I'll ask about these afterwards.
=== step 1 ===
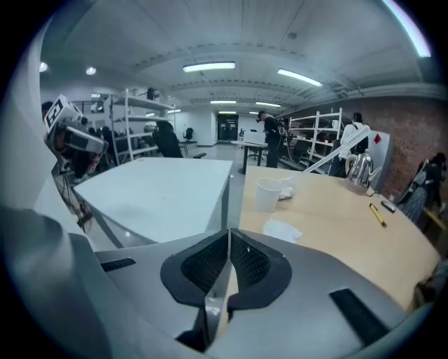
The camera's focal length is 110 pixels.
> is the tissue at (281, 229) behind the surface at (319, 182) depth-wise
no
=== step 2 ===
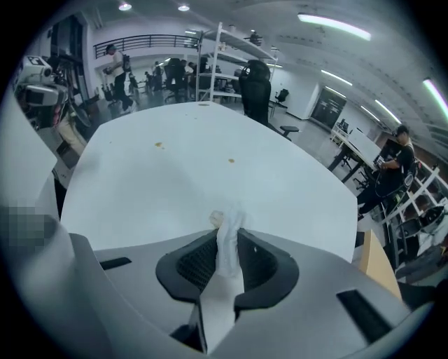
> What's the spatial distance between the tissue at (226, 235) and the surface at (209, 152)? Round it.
~15 centimeters
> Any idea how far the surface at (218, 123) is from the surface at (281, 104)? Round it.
~649 centimeters
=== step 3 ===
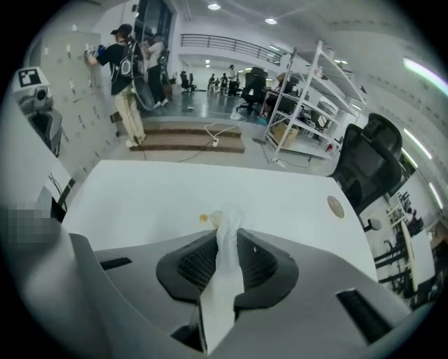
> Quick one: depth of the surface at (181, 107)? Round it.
~203 centimeters
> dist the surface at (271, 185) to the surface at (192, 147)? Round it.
~149 centimeters
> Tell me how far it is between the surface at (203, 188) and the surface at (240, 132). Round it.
~183 centimeters
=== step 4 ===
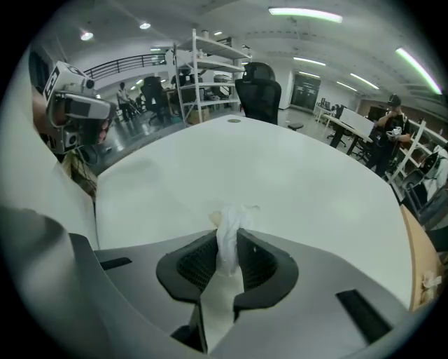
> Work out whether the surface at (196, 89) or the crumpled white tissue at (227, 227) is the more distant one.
the surface at (196, 89)
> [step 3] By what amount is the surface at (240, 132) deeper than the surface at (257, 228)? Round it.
~165 centimeters
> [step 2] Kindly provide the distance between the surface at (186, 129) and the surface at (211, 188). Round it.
~20 centimeters
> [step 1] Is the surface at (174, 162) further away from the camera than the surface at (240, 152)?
no
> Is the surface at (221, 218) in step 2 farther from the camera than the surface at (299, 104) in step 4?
no
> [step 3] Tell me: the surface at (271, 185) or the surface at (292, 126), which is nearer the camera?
the surface at (271, 185)
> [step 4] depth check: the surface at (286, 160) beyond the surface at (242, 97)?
no
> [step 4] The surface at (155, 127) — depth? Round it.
~197 centimeters
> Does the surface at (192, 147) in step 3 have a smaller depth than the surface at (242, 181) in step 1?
yes
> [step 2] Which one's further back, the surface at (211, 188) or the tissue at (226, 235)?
the surface at (211, 188)
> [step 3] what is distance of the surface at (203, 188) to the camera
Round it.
~15 centimeters
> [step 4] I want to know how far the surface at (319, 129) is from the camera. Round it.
~292 centimeters
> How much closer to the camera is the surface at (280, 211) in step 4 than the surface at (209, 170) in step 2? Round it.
4 centimeters
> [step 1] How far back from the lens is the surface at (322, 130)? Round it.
~251 centimeters
